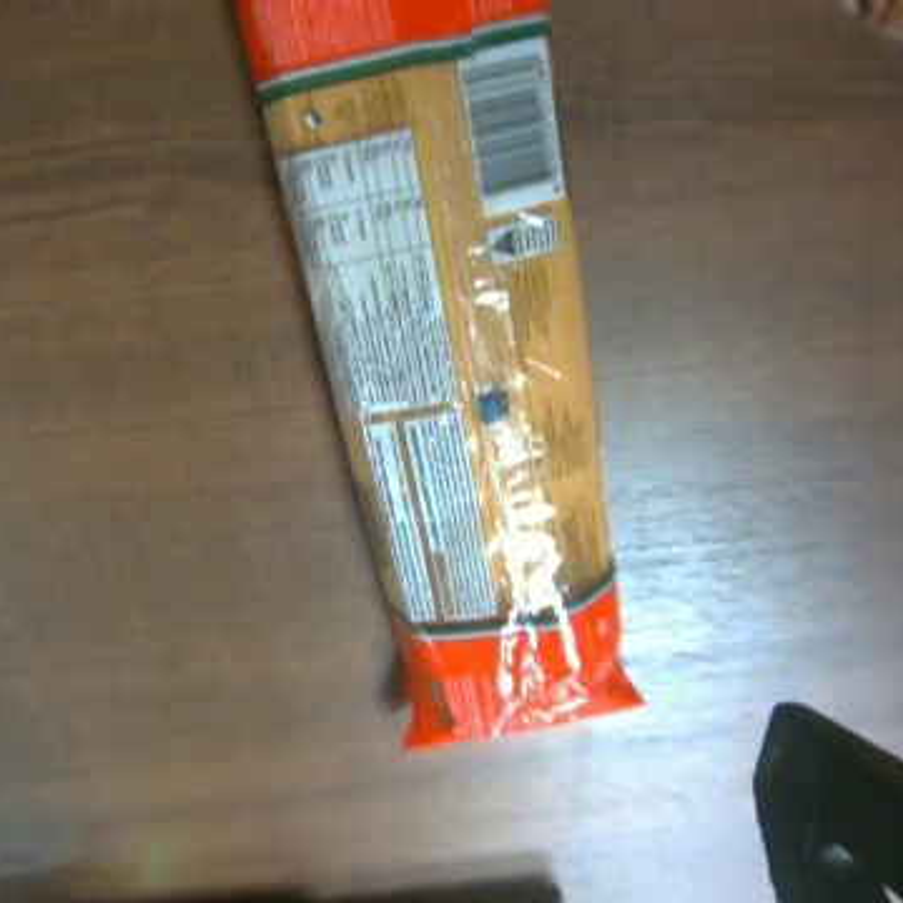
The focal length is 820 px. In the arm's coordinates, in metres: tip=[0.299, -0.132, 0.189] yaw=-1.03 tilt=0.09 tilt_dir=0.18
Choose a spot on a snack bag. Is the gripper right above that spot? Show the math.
Snack bag: pixel (405, 84)
Going straight down, the gripper lands at: (329, 372)
Gap right in the picture ≈ 0.021 m
Gap up in the picture ≈ 0.084 m
Picture right, in the arm's axes = (cos(yaw), sin(yaw)) = (cos(-1.03), sin(-1.03)) = (0.515, -0.857)
Picture up, in the arm's axes = (-sin(yaw), cos(yaw)) = (0.857, 0.515)
Move = gap right × picture right + gap up × picture up = 0.021 × (0.515, -0.857) + 0.084 × (0.857, 0.515) = (0.083, 0.025) m
Target = tip + move = (0.299, -0.132) + (0.083, 0.025) = (0.382, -0.107) m
Length of the move = √(0.083² + 0.025²) = 0.087 m
Lined up (within 0.02 m)? 0.087 ≥ 0.02, so no
